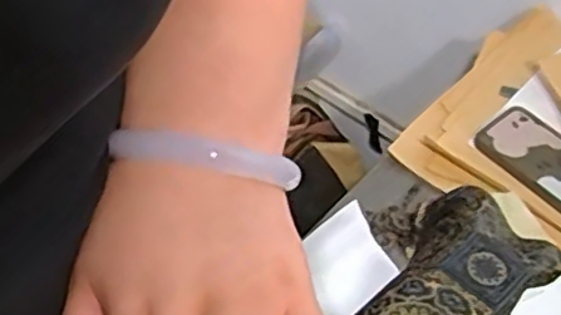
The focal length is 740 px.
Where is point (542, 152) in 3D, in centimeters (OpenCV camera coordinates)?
(28.0, -0.4, 80.1)

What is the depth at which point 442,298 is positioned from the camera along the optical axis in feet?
1.045

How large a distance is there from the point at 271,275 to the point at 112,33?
0.406 feet

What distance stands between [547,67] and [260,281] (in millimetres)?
652

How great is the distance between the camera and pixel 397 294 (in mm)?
320

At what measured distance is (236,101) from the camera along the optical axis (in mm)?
289

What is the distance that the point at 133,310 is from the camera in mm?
282

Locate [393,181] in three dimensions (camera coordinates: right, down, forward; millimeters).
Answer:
(125, 28, 827)

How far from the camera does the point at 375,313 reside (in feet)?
1.035

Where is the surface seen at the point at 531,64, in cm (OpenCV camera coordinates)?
(28.9, -10.5, 87.4)

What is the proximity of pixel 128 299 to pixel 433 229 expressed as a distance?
162 mm

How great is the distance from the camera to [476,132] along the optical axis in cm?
82.7

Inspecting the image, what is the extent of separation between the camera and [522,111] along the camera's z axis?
827mm

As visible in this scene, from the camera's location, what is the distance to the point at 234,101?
0.947ft

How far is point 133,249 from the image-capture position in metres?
0.291

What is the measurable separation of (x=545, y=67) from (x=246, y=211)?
0.644 m

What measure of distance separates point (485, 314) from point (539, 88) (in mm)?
581
